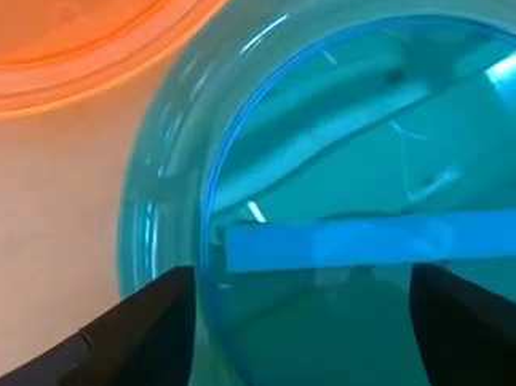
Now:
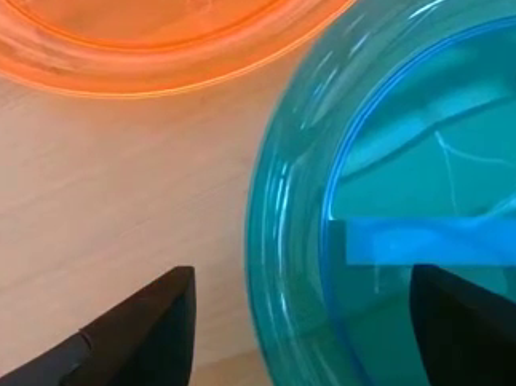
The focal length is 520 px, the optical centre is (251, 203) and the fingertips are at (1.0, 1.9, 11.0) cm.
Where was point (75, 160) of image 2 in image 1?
out of view
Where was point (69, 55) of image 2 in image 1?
out of view
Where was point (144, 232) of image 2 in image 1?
[22, 253]
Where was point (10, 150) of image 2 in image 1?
out of view
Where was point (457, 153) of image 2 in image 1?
[331, 158]
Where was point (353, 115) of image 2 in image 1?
[226, 125]
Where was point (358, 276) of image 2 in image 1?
[240, 285]
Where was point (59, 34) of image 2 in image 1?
out of view
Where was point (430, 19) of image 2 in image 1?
[297, 26]
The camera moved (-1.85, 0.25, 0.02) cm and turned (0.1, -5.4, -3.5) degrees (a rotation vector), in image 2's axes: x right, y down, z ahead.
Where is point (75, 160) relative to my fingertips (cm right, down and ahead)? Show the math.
Match in image 1: out of view, so can't triangulate
Depth by eye ≈ 13.8 cm
Right of the camera = (x - centre x) * depth / focal length = (75 - 251) * 13.8 / 520 = -4.7 cm
Down from the camera = (y - centre y) * depth / focal length = (160 - 203) * 13.8 / 520 = -1.1 cm
From the fingertips = (right, down, depth) - fingertips = (-4.7, -1.1, 13.8) - (1.0, 1.9, 11.0) = (-5.7, -3.0, 2.8) cm
If I closed now, would that point be between the fingertips? no
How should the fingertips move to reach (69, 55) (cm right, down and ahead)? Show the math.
Match in image 1: out of view, so can't triangulate
Depth by eye ≈ 13.9 cm
Right of the camera = (x - centre x) * depth / focal length = (69 - 251) * 13.9 / 520 = -4.9 cm
Down from the camera = (y - centre y) * depth / focal length = (55 - 203) * 13.9 / 520 = -4.0 cm
From the fingertips = (right, down, depth) - fingertips = (-4.9, -4.0, 13.9) - (1.0, 1.9, 11.0) = (-5.9, -5.9, 2.9) cm
If I closed now, would that point be between the fingertips? no
